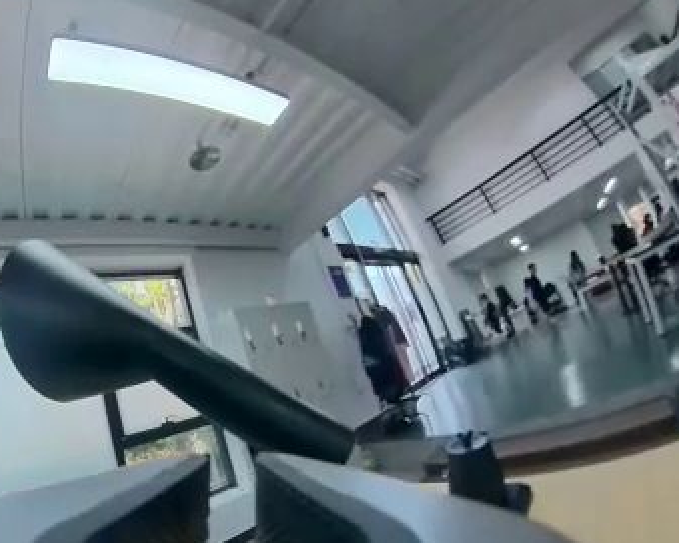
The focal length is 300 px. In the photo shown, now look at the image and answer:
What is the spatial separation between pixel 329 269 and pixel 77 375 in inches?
157.52

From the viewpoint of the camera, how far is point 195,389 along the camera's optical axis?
17.2 cm

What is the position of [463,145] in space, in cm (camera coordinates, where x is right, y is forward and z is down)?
(193.2, 466.8, -187.5)

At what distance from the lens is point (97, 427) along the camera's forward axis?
1.58 meters

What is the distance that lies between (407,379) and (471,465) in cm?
272.1

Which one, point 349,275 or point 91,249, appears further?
point 349,275

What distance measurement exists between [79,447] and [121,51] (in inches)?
98.22

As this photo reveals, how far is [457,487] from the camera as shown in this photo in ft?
1.92

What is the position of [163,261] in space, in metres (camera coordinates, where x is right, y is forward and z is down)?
(-1.608, 2.492, -0.124)

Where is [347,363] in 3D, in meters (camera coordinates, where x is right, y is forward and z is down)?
(0.124, 3.563, 1.070)

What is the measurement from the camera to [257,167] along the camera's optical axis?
2.42 metres

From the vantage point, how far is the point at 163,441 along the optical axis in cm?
192.1

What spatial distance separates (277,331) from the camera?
2374 millimetres

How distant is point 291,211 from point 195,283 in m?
1.35

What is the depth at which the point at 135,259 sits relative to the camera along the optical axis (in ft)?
7.34

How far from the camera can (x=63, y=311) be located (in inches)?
5.40

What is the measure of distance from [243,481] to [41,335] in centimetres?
266.2

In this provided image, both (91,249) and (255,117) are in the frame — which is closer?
(255,117)

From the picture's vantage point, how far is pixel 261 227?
3.34m

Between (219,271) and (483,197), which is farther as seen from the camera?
(483,197)

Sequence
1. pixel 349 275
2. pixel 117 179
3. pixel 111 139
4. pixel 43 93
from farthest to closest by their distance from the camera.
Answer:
pixel 349 275 > pixel 117 179 > pixel 111 139 > pixel 43 93

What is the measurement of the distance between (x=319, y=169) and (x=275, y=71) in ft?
3.95

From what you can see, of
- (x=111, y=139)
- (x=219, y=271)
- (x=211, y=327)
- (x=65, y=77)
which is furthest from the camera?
(x=219, y=271)
